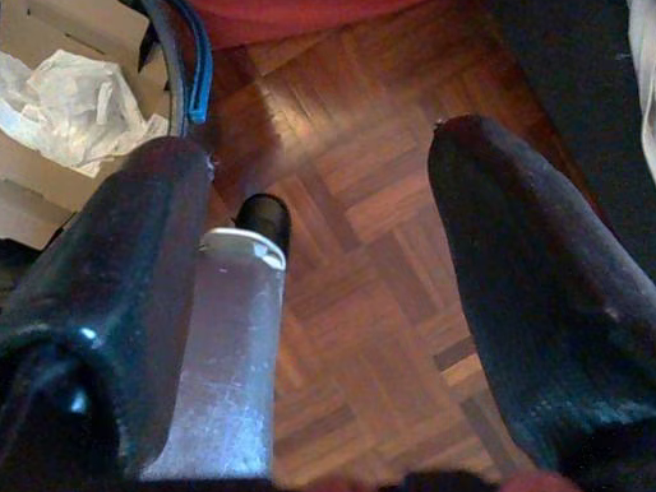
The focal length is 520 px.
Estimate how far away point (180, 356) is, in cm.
7.7
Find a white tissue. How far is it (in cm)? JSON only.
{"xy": [70, 110], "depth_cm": 51.3}
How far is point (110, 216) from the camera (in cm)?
6.6
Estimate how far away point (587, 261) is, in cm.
6.0
